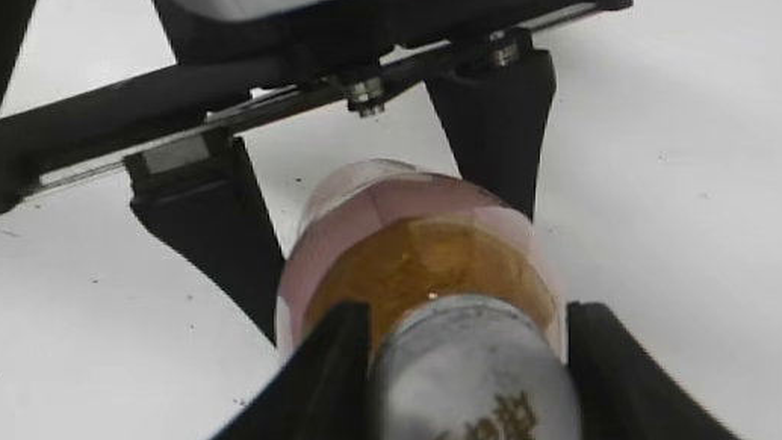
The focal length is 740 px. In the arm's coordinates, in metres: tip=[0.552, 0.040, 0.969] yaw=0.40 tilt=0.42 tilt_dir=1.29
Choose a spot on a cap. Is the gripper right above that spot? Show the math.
Cap: at (475, 436)
Spot straight below the gripper: (471, 363)
Error right in the picture ≈ -0.006 m
Error up in the picture ≈ -0.002 m
Picture right, in the arm's axes = (cos(yaw), sin(yaw)) = (cos(0.40), sin(0.40)) = (0.921, 0.389)
Picture up, in the arm's axes = (-sin(yaw), cos(yaw)) = (-0.389, 0.921)
Move = error right · picture right + error up · picture up = -0.006 · (0.921, 0.389) + (-0.002) · (-0.389, 0.921) = (-0.005, -0.004) m
New position = tip + move = (0.552, 0.040) + (-0.005, -0.004) = (0.547, 0.036) m
Distance to move = √((-0.005)² + (-0.004)²) = 0.006 m
Lined up (within 0.02 m)? 0.006 < 0.02, so yes
